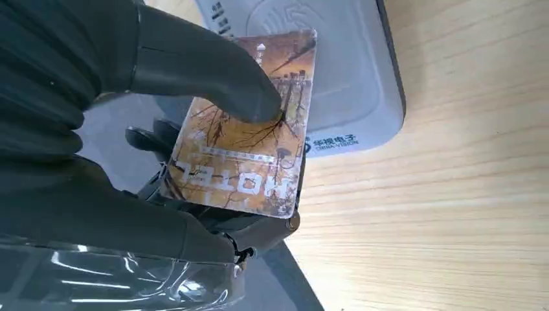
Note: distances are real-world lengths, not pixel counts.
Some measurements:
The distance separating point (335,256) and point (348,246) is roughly 0.022 meters.
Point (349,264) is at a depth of 0.262 meters.
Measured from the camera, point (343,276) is 0.276 meters away.
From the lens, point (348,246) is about 0.252 meters away.
